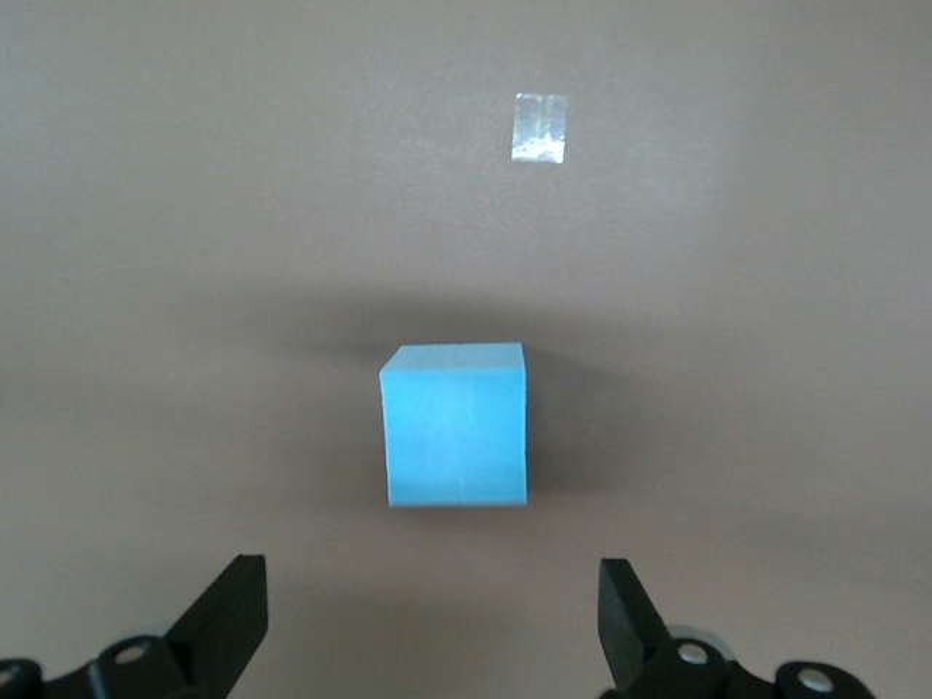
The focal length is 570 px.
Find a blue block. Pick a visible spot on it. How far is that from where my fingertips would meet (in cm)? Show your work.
Where the fingertips would meet: at (435, 569), depth: about 16.4 cm
Blue block: at (453, 425), depth: about 21.0 cm
Ahead = object depth - fingertip depth = 21.0 - 16.4 = 4.6 cm
Right of the fingertips: about 0.4 cm
Down from the fingertips: about -3.6 cm
Straight-line distance = sqrt(ahead^2 + right^2 + down^2) = sqrt(4.6^2 + 0.4^2 + (-3.6)^2) = 5.9 cm
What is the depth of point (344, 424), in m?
0.29
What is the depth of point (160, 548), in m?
0.31
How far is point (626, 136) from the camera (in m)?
0.25
